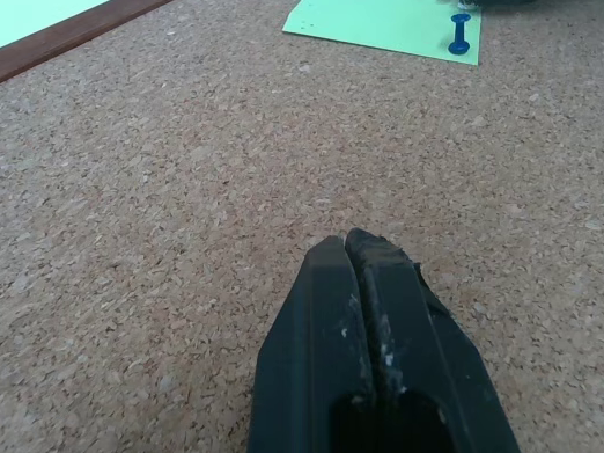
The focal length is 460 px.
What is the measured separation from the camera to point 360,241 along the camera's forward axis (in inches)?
3.82

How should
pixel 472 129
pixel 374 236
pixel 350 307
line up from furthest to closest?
1. pixel 472 129
2. pixel 374 236
3. pixel 350 307

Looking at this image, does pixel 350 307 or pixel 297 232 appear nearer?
pixel 350 307

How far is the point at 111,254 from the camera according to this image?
10.7 cm

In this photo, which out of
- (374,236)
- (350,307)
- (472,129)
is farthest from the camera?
(472,129)

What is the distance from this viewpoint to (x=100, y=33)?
17.1cm

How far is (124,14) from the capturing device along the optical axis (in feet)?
0.58

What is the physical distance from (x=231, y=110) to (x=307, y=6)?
72mm

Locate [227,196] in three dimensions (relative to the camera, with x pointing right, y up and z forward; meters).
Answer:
(-0.019, 0.008, 0.117)

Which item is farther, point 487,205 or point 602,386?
point 487,205

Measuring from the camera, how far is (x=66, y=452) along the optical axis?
8.2 cm

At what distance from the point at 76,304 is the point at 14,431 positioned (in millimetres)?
26

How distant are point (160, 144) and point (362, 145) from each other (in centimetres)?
5.8

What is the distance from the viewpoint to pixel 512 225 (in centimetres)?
11.1

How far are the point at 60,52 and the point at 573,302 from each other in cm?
18.0

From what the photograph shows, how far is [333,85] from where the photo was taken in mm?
147

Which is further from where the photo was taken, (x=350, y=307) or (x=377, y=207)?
(x=377, y=207)

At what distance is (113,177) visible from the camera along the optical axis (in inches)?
4.81

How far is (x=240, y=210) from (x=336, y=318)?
2.10 inches

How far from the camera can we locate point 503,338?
0.09m

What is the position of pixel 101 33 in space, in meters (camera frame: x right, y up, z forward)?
(-0.077, 0.074, 0.171)

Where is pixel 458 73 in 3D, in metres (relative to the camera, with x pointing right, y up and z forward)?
(0.053, 0.052, 0.151)

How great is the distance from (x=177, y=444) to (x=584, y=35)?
0.19 m
